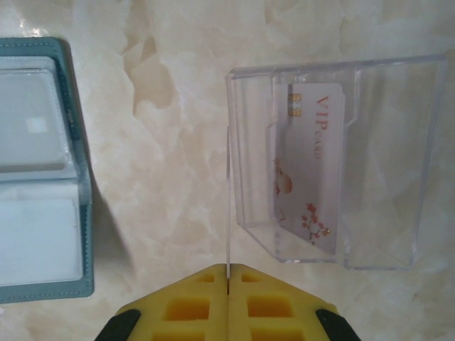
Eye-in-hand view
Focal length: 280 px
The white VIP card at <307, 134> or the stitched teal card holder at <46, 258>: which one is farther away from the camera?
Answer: the stitched teal card holder
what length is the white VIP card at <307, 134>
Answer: 86 mm
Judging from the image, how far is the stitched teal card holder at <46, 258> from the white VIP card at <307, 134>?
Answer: 172 mm
